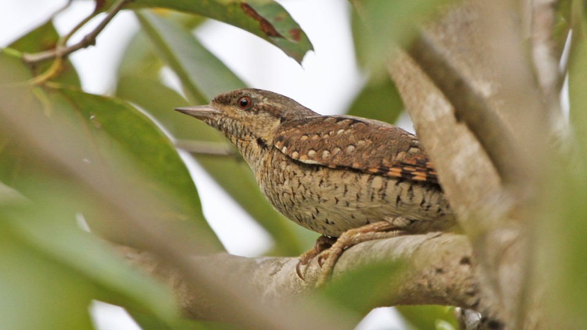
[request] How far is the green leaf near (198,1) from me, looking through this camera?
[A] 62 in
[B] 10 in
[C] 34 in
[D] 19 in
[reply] D
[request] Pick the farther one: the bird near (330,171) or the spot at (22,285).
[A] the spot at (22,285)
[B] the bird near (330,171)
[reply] B
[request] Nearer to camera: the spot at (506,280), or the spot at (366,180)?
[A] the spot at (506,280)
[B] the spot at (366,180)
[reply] A
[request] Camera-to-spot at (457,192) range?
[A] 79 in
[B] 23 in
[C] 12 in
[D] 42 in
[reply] C
